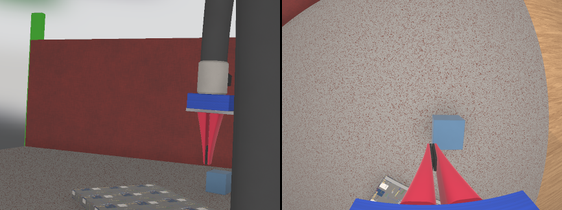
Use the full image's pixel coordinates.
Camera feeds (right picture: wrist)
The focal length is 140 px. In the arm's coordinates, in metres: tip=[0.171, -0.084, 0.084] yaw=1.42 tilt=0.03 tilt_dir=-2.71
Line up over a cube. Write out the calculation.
Cube: pixel (448, 131)
Going straight down, the gripper lands at: (430, 135)
Gap right in the image: about 0.021 m
Gap up in the image: about 0.017 m
Image right, in the arm's axes = (cos(yaw), sin(yaw)) = (cos(1.42), sin(1.42)) = (0.150, 0.989)
Image up, in the arm's axes = (-sin(yaw), cos(yaw)) = (-0.989, 0.150)
Move = gap right * image right + gap up * image up = 0.021 * (0.150, 0.989) + 0.017 * (-0.989, 0.150) = (-0.014, 0.023) m
New position = tip + move = (0.171, -0.084) + (-0.014, 0.023) = (0.157, -0.061) m
Distance to move = sqrt((-0.014)^2 + 0.023^2) = 0.027 m
Lined up to begin with (within 0.02 m)? 0.027 >= 0.02, so no
